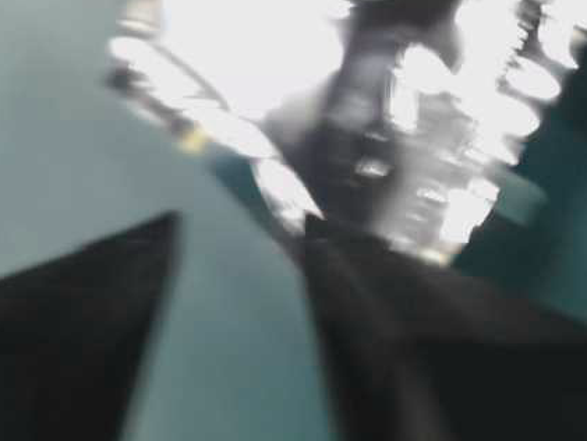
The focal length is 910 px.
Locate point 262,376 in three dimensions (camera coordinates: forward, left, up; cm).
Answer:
(9.4, 0.3, -1.6)

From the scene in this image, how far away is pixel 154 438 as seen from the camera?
0.09 meters

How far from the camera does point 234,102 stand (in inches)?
12.68

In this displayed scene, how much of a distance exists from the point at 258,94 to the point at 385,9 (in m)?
0.06

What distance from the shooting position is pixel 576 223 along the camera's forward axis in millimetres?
234

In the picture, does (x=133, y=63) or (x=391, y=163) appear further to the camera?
(x=133, y=63)

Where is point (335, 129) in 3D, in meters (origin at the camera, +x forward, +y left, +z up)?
(0.289, -0.013, 0.029)

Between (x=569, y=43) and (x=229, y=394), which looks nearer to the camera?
(x=569, y=43)

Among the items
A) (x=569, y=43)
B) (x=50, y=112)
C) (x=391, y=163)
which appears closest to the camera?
(x=569, y=43)

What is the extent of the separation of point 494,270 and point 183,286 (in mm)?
157

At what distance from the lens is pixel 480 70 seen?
25.0cm

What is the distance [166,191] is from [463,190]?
138mm

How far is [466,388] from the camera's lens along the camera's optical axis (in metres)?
0.07

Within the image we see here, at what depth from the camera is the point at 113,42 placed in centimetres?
37.6

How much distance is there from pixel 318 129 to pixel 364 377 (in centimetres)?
21.4

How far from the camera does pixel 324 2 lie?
289 mm

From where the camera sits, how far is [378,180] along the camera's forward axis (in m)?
0.28

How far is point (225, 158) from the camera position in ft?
1.08

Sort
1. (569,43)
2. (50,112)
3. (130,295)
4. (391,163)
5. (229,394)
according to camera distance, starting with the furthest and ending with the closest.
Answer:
(50,112) > (229,394) > (391,163) > (569,43) > (130,295)

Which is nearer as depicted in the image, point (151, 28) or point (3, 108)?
point (151, 28)

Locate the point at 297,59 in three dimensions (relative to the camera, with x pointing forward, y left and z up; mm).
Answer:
(299, -1, 53)

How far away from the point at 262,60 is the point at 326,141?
0.04m

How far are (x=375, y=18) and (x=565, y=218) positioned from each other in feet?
0.28
